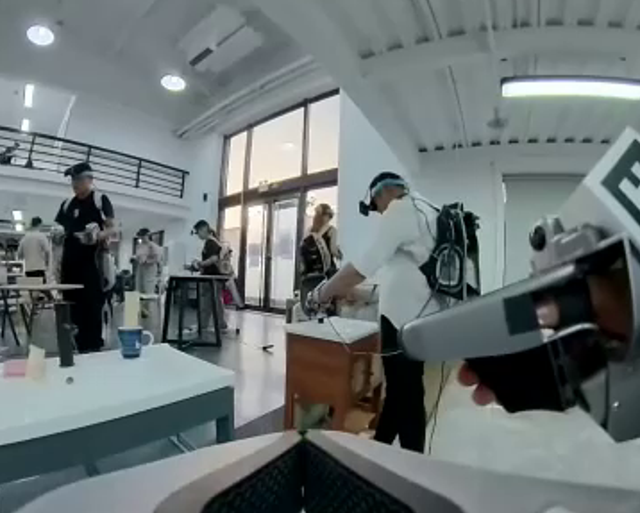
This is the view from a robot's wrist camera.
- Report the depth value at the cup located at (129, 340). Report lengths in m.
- 0.666 metres
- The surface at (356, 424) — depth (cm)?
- 158.5 centimetres
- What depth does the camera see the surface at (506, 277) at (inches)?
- 118.4 inches
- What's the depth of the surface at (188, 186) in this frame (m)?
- 6.788 metres
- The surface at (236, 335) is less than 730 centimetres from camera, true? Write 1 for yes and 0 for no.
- 1
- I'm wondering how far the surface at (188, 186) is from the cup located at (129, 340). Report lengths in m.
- 7.116 metres
